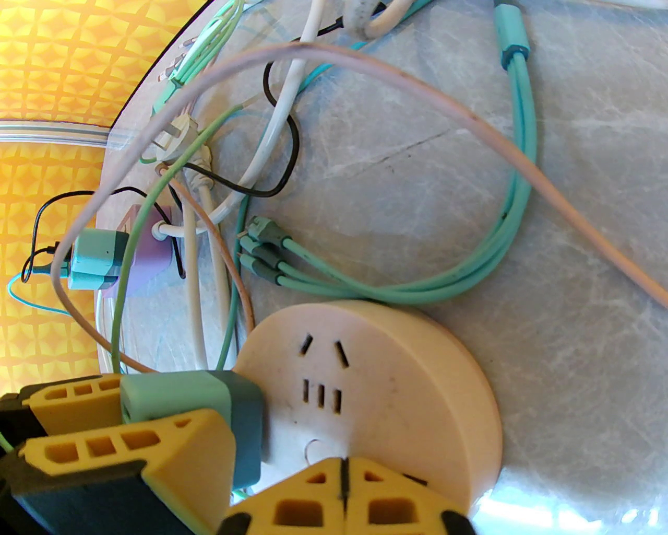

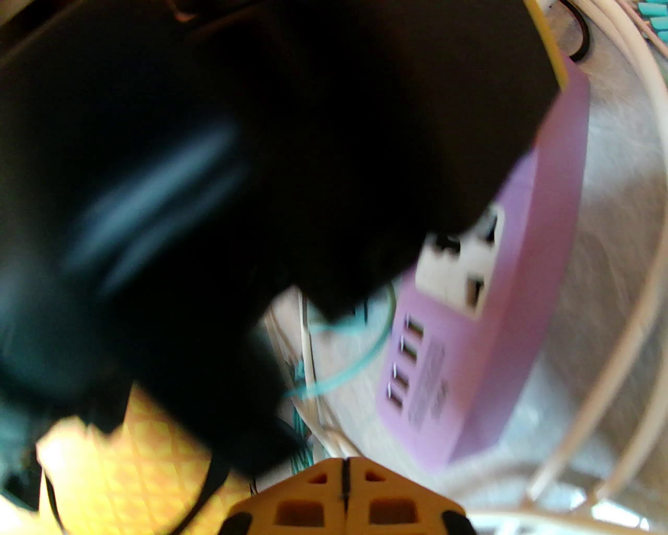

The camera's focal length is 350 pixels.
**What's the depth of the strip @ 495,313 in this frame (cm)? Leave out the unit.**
9

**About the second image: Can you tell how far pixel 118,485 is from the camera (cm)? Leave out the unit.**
44

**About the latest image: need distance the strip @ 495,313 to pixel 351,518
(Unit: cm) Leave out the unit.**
7

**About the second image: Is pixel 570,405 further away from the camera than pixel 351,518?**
Yes

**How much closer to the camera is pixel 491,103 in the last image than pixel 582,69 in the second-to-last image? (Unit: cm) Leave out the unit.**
3

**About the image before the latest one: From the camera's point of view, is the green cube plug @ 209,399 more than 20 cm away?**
No

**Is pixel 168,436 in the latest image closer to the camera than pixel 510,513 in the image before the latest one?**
No

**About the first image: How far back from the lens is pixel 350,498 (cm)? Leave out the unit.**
7

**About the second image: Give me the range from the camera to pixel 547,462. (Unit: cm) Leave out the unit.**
9

